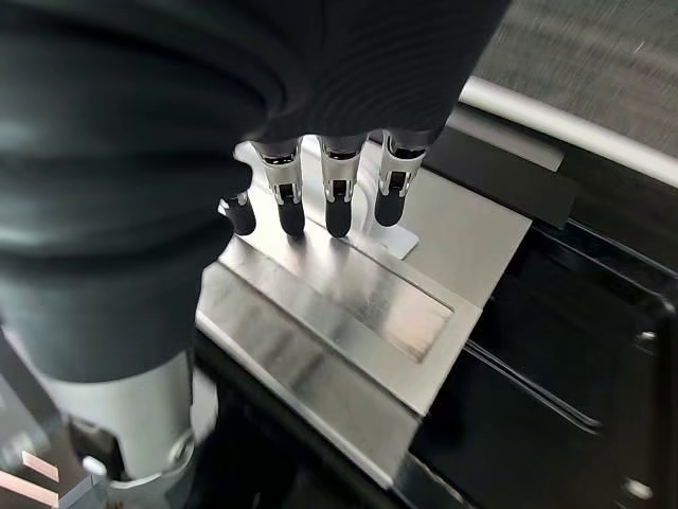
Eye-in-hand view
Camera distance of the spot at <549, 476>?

6.6 in

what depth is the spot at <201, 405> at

5.7 in

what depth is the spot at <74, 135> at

1.6 in

